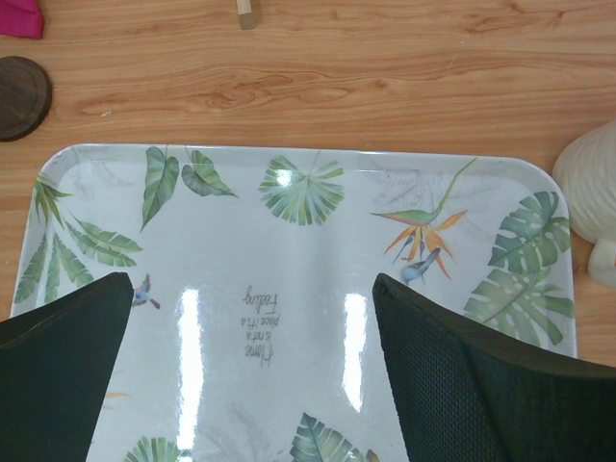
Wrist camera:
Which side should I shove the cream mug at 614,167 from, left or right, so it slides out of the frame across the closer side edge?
left

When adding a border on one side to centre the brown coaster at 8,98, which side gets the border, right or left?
left

